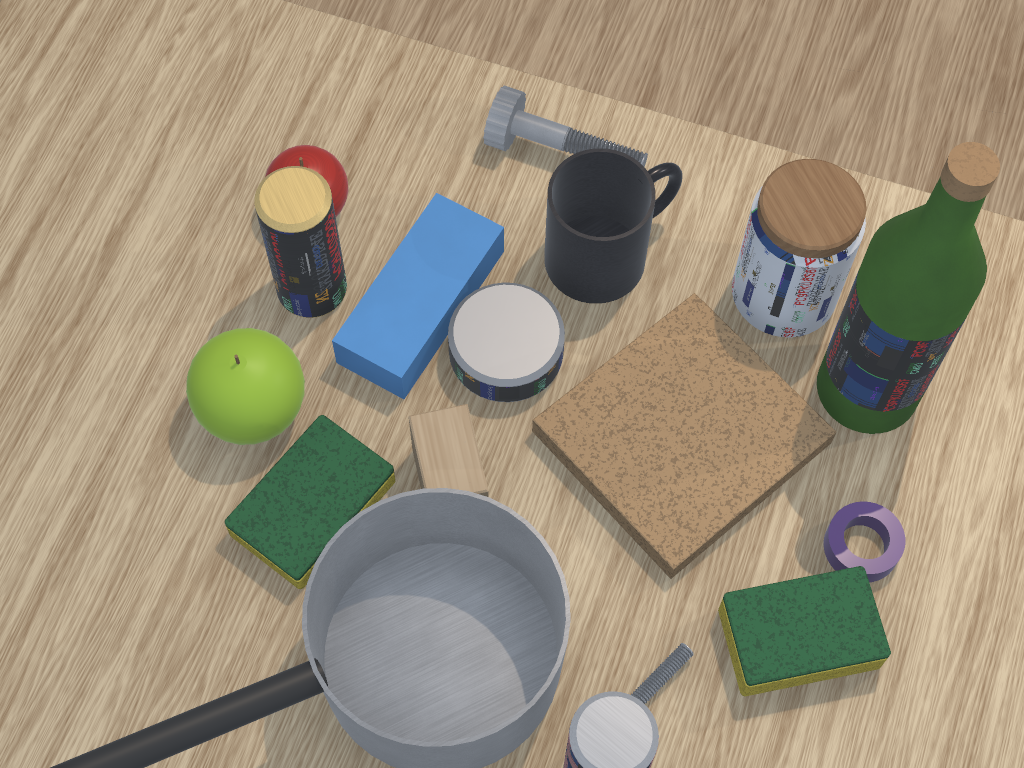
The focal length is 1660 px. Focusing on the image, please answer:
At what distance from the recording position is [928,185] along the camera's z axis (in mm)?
2031

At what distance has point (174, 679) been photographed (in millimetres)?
1127

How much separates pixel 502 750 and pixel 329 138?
0.511 m

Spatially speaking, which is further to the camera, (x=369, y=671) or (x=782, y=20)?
(x=782, y=20)

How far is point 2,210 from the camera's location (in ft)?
4.210

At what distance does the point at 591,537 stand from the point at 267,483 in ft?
0.757

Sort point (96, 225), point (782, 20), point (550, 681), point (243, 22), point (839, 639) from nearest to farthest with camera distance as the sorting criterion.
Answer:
1. point (550, 681)
2. point (839, 639)
3. point (96, 225)
4. point (243, 22)
5. point (782, 20)

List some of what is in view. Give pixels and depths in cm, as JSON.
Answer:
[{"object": "box", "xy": [682, 434], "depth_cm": 118.2}, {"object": "sponge", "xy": [803, 631], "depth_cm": 110.9}]

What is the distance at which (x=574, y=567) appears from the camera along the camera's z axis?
116.3cm

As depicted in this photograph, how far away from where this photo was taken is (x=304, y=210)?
112.9 cm

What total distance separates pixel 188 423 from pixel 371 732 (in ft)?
0.994

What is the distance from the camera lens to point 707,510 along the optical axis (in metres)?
1.157

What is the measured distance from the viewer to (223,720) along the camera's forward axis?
1009mm

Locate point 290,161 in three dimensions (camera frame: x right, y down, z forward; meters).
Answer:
(-0.165, -0.166, 1.236)

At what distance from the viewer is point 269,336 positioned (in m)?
1.167

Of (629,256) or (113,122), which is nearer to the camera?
(629,256)

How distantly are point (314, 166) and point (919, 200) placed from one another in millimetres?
469

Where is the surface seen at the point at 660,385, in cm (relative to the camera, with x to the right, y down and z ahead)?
(10.7, 0.1, 119.8)
